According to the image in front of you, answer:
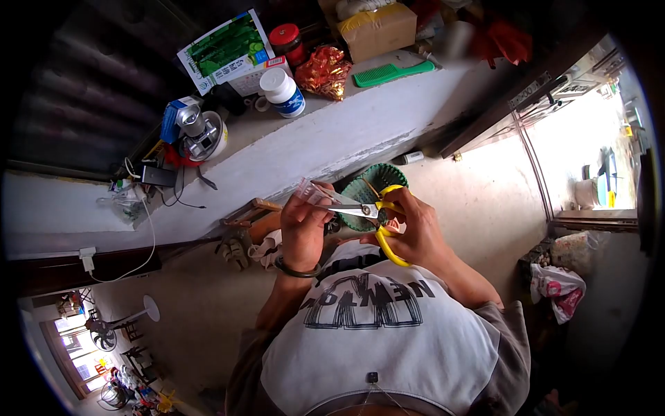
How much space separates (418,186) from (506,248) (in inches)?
40.53

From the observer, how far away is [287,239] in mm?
284

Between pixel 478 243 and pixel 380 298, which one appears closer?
pixel 380 298

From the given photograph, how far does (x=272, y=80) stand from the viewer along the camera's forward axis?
34.0cm

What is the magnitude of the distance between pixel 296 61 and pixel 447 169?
54.30 inches

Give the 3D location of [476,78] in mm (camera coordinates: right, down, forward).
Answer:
(494, -422, 495)

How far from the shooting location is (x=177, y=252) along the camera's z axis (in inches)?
68.35

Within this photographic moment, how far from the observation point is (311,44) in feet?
1.449

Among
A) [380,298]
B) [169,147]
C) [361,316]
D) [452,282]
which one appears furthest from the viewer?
[169,147]

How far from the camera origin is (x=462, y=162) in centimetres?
137.9

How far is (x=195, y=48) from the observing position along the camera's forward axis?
29.4cm

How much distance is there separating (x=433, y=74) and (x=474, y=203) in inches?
51.39

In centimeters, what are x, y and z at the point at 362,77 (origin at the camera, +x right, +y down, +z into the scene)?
(7.8, -29.4, 43.2)

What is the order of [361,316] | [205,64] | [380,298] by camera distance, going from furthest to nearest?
1. [205,64]
2. [380,298]
3. [361,316]

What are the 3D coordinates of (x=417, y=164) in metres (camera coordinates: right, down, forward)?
(0.620, -0.275, 1.398)

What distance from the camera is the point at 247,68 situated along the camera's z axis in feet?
1.211

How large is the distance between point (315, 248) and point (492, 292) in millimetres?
340

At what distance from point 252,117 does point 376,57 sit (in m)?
0.340

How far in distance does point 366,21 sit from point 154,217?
2.766 feet

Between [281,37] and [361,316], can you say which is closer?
[361,316]

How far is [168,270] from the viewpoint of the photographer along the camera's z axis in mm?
1743

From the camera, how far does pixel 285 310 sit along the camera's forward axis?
33.4cm

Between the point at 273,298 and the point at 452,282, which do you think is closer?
the point at 452,282
